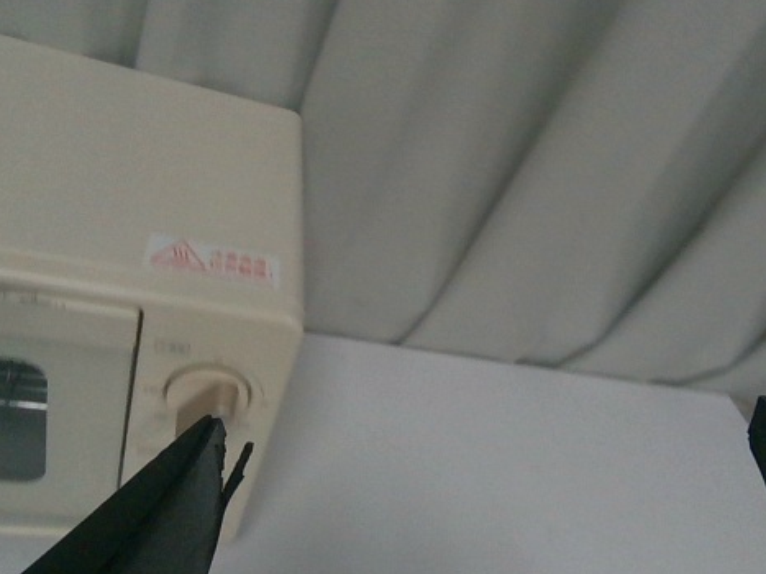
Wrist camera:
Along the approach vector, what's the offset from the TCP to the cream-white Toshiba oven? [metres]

0.134 m along the approach axis.

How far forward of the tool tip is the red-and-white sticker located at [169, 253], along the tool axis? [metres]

That'd be 0.158 m.

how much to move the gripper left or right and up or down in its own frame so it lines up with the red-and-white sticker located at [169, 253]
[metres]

You'd move 0.106 m to the left and 0.056 m down.

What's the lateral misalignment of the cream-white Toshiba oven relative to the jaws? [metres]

I'd say 0.149 m to the left.

